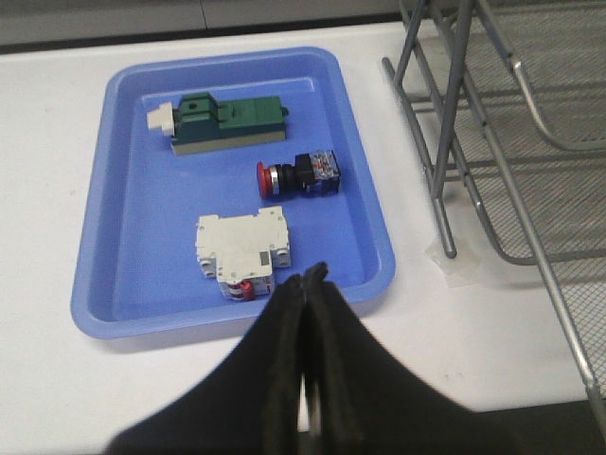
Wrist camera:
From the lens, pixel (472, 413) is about 6.5 cm away.
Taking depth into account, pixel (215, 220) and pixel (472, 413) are 34.8 cm apart.
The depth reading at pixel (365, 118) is 52.2 cm.
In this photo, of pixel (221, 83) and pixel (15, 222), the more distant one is pixel (221, 83).
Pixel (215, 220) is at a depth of 39.8 cm.
